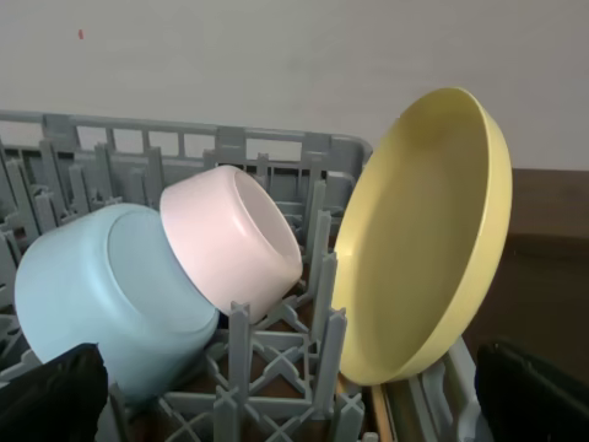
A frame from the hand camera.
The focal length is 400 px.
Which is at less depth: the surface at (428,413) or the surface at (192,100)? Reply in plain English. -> The surface at (428,413), it seems.
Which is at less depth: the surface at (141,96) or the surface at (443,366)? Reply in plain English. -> The surface at (443,366), it seems.
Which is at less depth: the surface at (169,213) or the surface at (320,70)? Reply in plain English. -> The surface at (169,213), it seems.
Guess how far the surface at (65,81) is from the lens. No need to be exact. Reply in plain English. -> Roughly 21 inches.
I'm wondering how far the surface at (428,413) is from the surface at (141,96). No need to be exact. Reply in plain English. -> Close to 20 inches.
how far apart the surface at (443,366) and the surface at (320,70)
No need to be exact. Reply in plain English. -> ~18 inches
